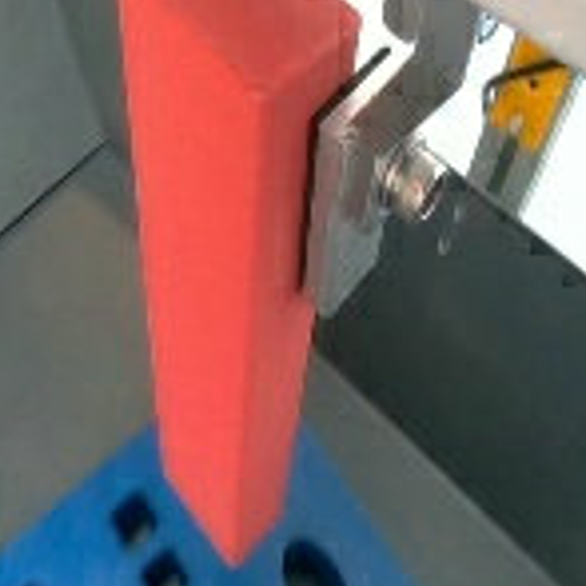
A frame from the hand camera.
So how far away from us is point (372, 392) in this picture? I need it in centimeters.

46.4 cm

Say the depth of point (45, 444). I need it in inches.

16.7 in

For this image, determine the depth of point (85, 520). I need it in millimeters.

355 mm

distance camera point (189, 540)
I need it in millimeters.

358 mm

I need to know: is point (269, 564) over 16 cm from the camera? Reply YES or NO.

YES

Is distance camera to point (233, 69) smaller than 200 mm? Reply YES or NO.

YES

